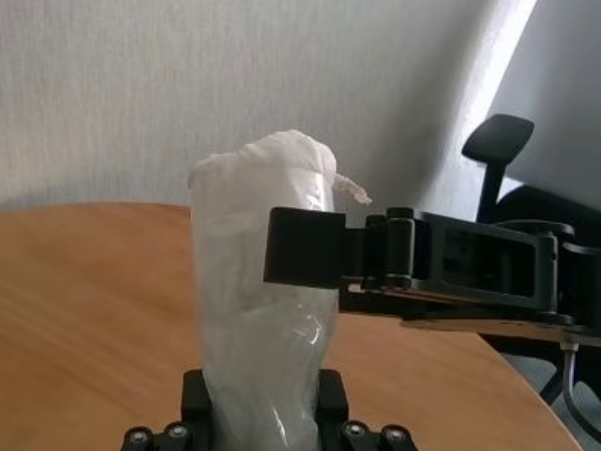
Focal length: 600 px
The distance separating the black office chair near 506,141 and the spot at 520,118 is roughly 10.3 centimetres.
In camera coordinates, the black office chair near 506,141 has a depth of 109.6 centimetres.
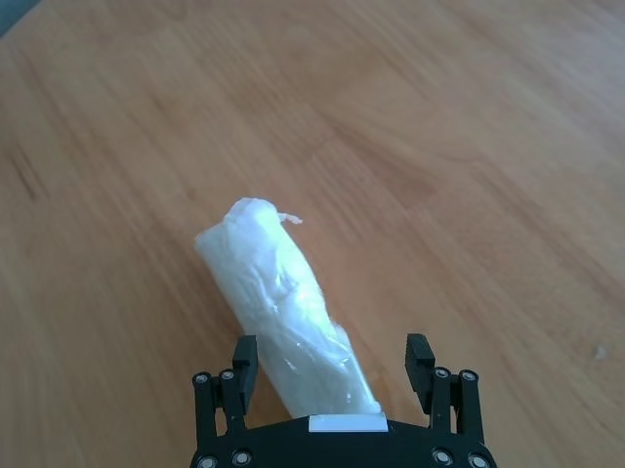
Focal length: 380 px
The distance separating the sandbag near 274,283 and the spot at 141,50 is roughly 23.7 centimetres.
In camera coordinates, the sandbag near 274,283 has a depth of 18.3 centimetres.
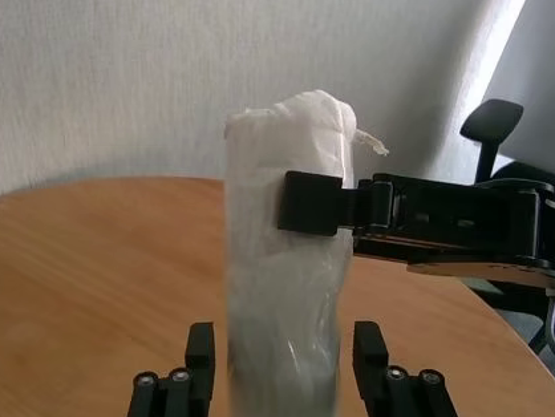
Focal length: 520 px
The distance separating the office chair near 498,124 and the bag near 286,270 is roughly 101.6 centimetres.
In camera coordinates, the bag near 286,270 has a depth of 15.8 centimetres.
